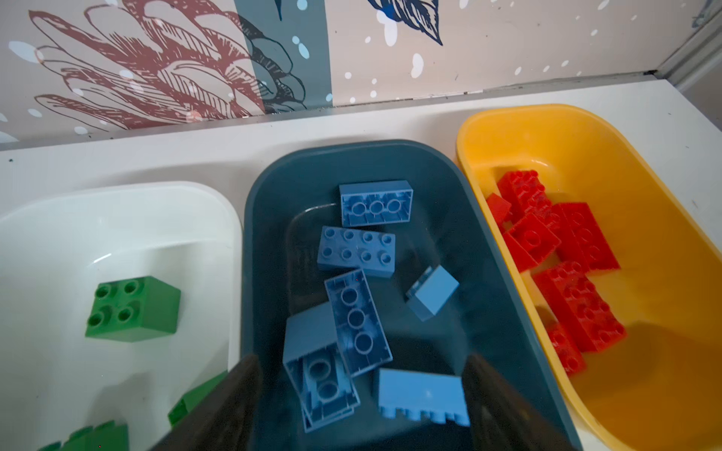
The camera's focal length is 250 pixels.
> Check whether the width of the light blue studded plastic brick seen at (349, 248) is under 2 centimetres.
No.
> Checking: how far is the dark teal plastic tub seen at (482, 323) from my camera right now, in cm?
18.6 centimetres.
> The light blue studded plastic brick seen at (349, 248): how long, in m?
0.063 metres.
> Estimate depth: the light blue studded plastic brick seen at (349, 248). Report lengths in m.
0.211 metres.
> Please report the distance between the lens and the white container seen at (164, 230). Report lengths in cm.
20.8 centimetres.
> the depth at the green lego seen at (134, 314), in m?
0.158 metres.
